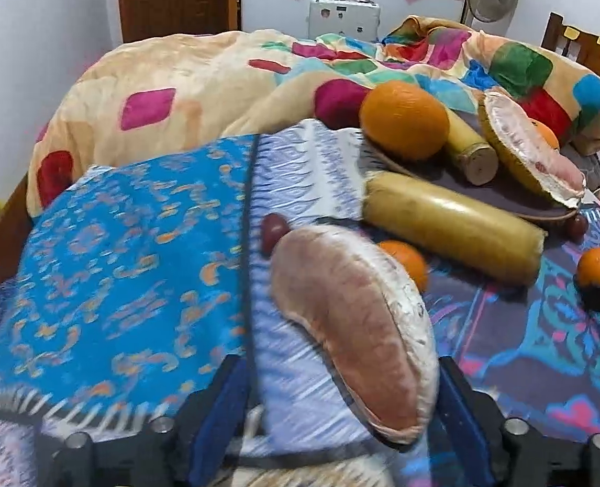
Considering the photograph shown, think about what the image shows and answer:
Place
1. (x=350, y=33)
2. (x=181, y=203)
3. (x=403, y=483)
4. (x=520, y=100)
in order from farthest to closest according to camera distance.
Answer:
1. (x=350, y=33)
2. (x=520, y=100)
3. (x=181, y=203)
4. (x=403, y=483)

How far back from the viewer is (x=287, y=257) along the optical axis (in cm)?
13.8

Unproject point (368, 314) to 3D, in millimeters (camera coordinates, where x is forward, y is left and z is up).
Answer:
(107, -24, -24)

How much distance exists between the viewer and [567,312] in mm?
133

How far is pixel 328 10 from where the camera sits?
1.333 meters

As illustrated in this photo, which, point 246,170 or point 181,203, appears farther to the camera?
point 246,170

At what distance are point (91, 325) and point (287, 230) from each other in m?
0.122

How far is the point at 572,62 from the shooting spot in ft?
1.410

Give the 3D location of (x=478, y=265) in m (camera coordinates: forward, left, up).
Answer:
(0.149, -0.092, -0.010)

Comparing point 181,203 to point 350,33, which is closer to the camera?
point 181,203

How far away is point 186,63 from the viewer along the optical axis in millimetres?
568

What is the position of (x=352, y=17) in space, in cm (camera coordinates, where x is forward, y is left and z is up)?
(134.1, -22.0, 117.6)

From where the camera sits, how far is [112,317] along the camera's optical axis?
147mm

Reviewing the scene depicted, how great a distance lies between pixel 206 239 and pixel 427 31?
110.4 cm

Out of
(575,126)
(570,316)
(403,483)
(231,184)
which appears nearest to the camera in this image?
(403,483)

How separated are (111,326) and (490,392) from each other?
0.184m

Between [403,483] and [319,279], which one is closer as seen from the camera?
[403,483]

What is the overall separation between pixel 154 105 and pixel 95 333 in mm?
421

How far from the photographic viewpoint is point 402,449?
96mm

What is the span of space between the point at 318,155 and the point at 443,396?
19.2cm

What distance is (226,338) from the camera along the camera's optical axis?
0.431ft

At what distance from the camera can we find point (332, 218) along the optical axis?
0.621 ft

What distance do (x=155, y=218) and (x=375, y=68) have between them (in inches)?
22.00
